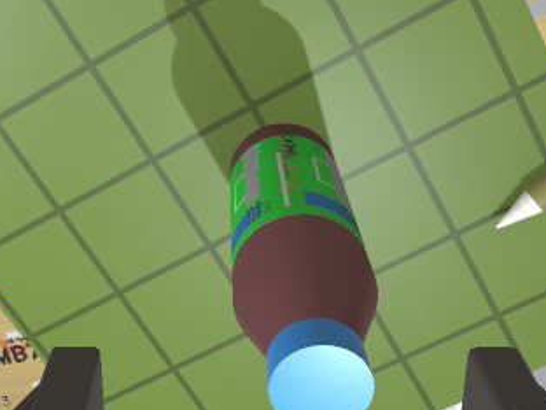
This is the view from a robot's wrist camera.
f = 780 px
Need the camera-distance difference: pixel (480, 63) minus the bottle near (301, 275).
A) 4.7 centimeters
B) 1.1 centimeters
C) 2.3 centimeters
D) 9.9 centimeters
D)
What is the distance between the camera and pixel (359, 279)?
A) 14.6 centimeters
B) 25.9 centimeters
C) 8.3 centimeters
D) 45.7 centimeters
B)
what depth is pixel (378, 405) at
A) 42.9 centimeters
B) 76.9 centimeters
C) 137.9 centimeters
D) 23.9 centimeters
A)
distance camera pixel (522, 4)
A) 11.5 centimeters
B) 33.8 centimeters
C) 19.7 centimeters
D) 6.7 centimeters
B)
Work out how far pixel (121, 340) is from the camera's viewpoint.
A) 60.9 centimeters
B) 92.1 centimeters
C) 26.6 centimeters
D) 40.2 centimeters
D)
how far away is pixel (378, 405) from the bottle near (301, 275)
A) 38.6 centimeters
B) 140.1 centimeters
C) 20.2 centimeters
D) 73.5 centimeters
C)
